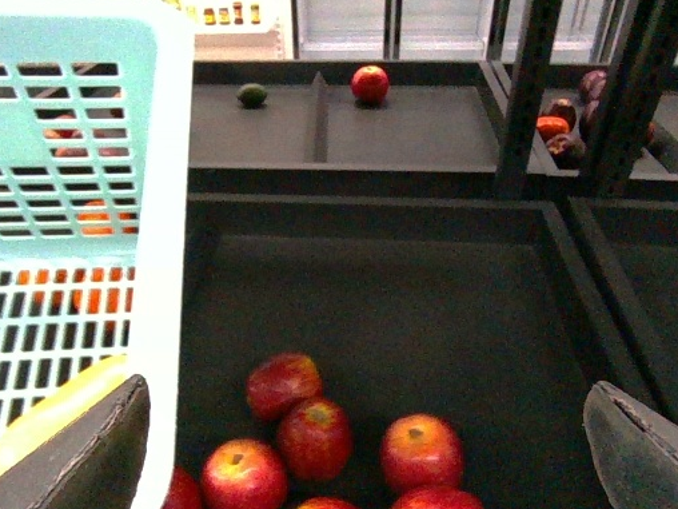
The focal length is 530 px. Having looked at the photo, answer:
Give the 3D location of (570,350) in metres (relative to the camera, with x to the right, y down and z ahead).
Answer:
(0.307, 0.128, 0.707)

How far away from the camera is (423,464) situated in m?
0.484

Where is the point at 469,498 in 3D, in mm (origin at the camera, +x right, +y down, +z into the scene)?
(112, 211, 451)

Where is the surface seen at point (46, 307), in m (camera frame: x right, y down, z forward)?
(-0.217, 0.039, 0.385)

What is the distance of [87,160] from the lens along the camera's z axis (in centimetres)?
33.8

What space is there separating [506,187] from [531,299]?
205 mm

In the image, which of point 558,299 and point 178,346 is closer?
point 178,346

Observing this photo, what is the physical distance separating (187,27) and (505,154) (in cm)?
67.5

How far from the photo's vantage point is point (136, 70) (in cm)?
30.4

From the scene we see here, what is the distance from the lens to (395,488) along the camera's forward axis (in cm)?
49.8

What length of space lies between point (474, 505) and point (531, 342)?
0.324 metres

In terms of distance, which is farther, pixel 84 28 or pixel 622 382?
pixel 622 382

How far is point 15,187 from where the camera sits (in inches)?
13.98

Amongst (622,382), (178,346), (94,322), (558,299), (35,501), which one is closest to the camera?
(35,501)

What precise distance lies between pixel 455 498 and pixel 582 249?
1.683 feet

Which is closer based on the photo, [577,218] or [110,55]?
[110,55]

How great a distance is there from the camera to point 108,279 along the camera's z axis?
0.400 meters

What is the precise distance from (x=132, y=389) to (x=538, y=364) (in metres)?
0.675

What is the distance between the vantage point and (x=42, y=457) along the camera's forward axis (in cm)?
7.2

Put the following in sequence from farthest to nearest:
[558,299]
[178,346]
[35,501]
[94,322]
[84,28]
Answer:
[558,299]
[94,322]
[84,28]
[178,346]
[35,501]

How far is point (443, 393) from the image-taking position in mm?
635

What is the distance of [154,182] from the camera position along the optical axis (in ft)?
0.775

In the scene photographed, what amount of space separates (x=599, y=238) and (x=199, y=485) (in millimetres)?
673
